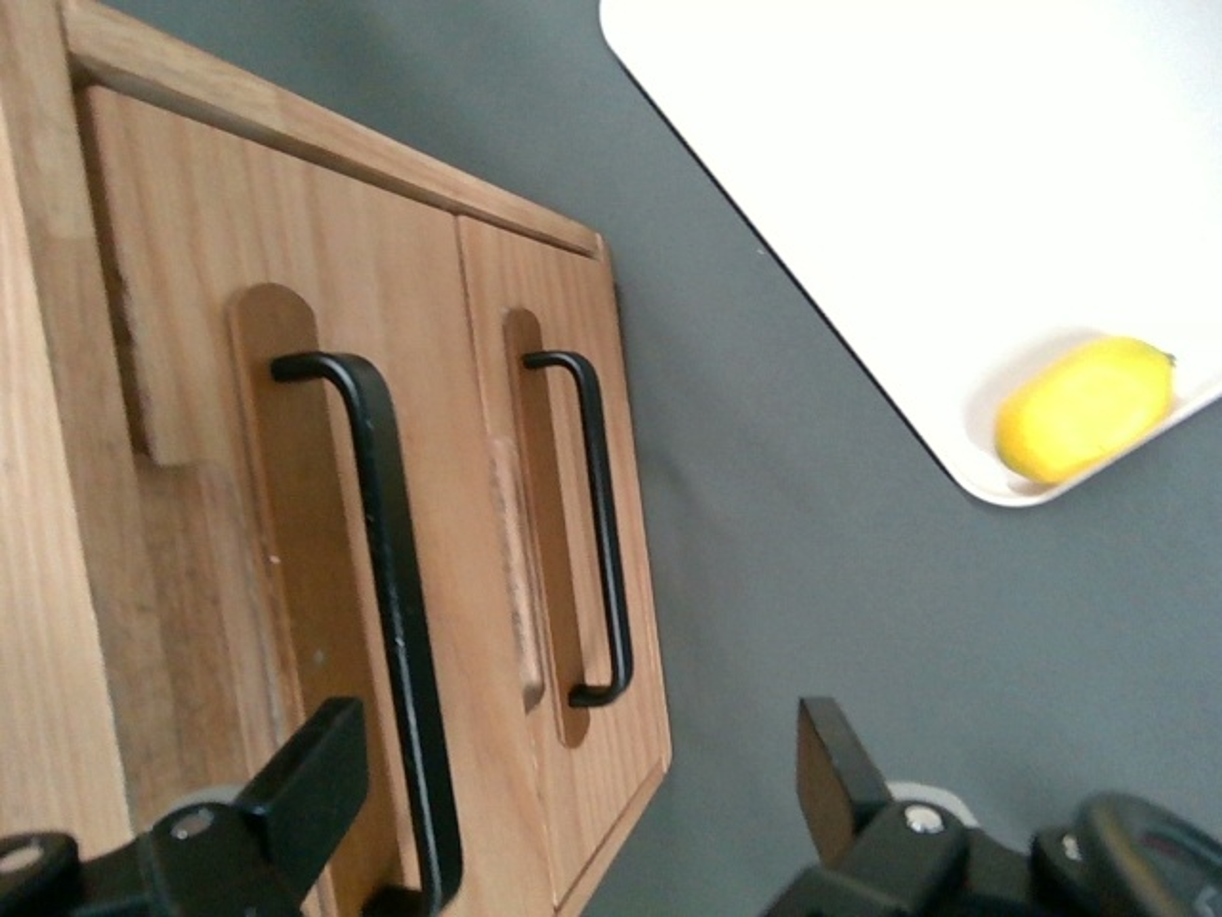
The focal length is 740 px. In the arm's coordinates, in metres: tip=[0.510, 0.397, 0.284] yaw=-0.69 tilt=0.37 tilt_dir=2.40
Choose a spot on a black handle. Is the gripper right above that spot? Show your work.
Black handle: pixel (587, 696)
Spot straight below the gripper: (794, 492)
Error right in the picture ≈ -0.077 m
Error up in the picture ≈ -0.080 m
Picture right, in the arm's axes = (cos(yaw), sin(yaw)) = (cos(-0.69), sin(-0.69)) = (0.771, -0.637)
Picture up, in the arm's axes = (-sin(yaw), cos(yaw)) = (0.637, 0.771)
Move = error right × picture right + error up × picture up = -0.077 × (0.771, -0.637) + (-0.080) × (0.637, 0.771) = (-0.110, -0.013) m
Target = tip + move = (0.510, 0.397) + (-0.110, -0.013) = (0.400, 0.384) m
Length of the move = √((-0.110)² + (-0.013)²) = 0.111 m
Lined up (within 0.02 m)? 0.111 ≥ 0.02, so no
